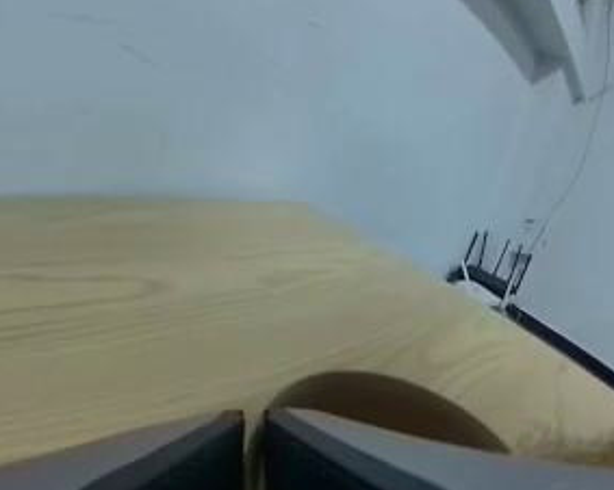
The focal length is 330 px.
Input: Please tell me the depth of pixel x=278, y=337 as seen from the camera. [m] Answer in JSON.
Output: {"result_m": 0.230}
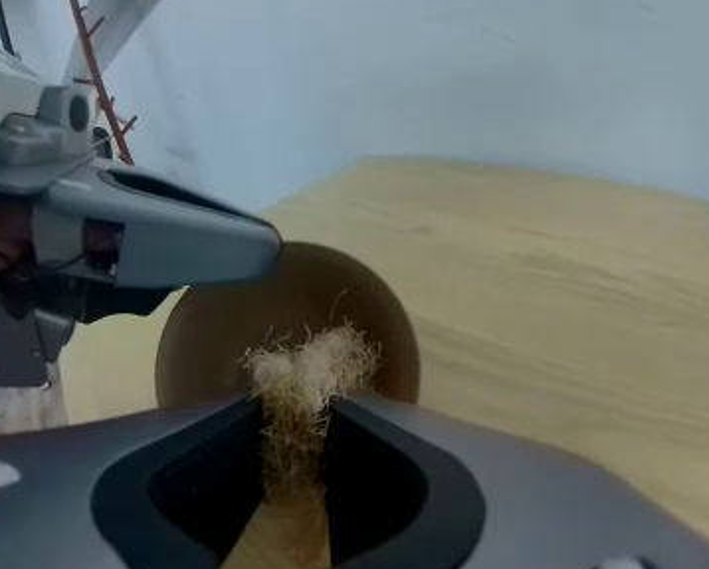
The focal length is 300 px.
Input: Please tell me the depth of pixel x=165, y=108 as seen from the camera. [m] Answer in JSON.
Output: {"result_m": 0.850}
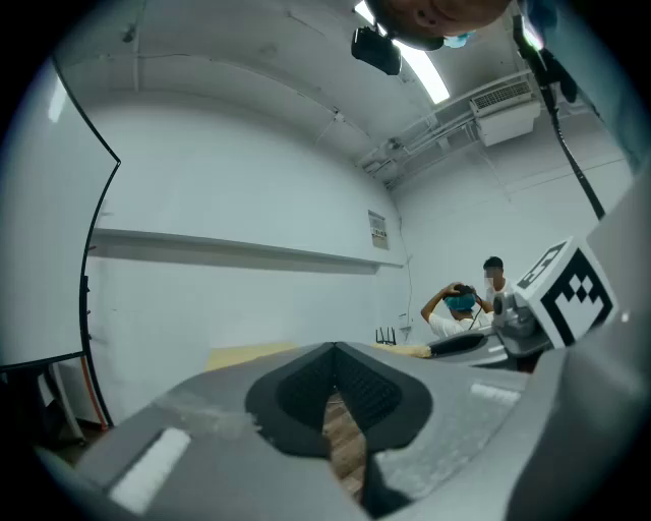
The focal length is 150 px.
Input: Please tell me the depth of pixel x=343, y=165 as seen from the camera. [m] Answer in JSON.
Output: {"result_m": 1.799}
